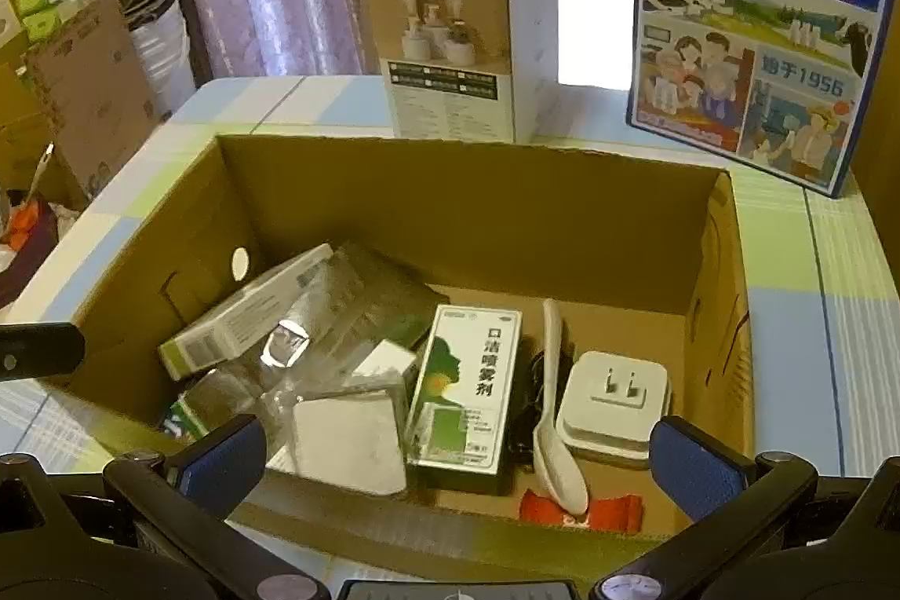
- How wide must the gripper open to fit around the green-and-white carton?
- 5.6 cm
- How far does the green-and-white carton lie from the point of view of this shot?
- 33.8 cm
